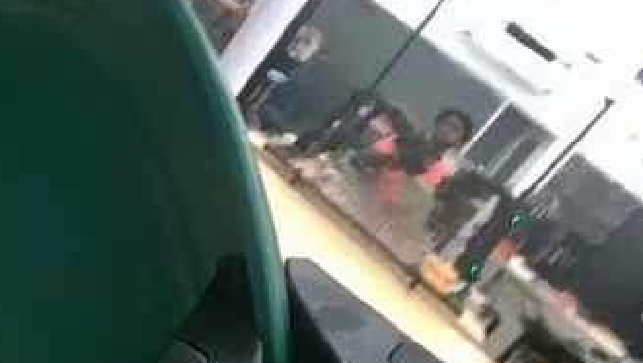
The direct distance between the surface at (289, 233) and the surface at (269, 26) works out to 0.69 meters.
Looking through the camera, the surface at (2, 73) is about 0.15 meters away.
The surface at (258, 36) is at a depth of 2.11 meters.
